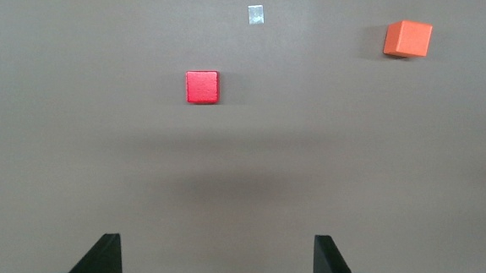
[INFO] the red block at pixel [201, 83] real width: 2.0 inches.
